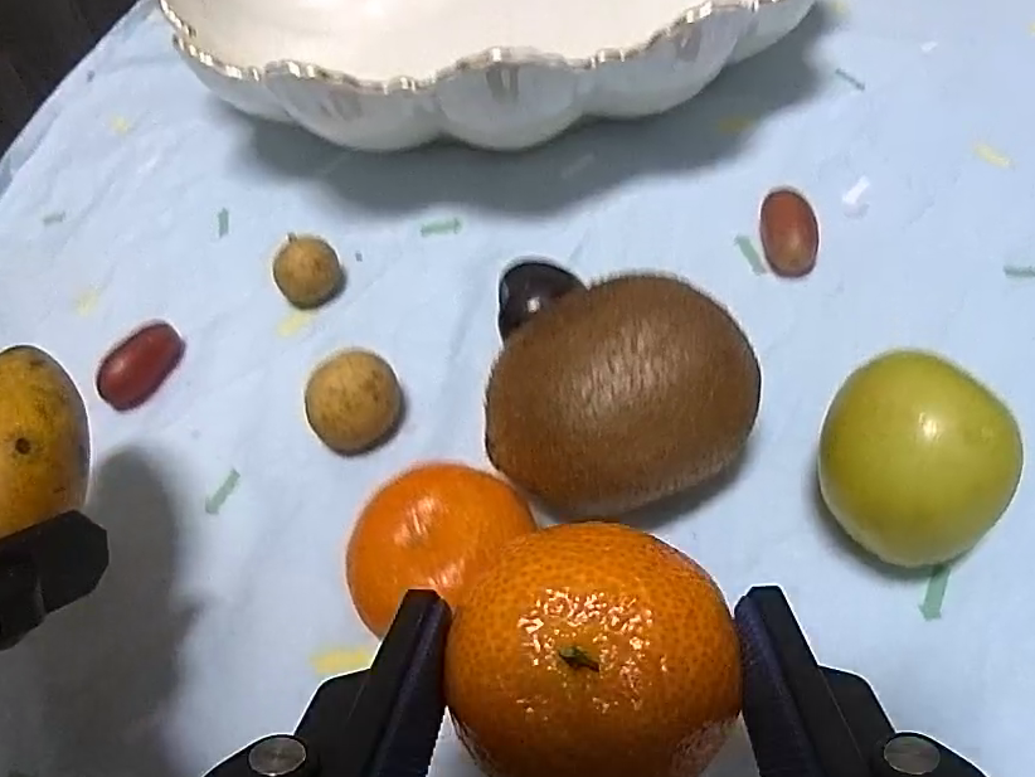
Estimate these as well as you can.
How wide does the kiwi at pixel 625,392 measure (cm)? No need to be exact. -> ~6 cm
